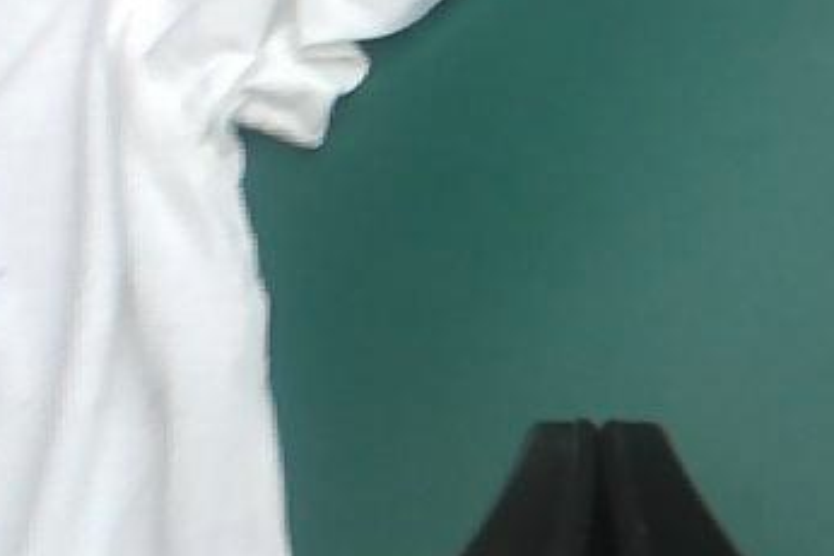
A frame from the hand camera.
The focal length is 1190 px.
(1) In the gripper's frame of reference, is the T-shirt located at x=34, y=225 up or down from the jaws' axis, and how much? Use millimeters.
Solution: Move the gripper 63 mm down.
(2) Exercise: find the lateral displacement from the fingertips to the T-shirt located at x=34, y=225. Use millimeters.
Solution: Close to 167 mm to the left.
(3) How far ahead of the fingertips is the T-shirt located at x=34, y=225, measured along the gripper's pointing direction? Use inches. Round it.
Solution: Roughly 9 in.
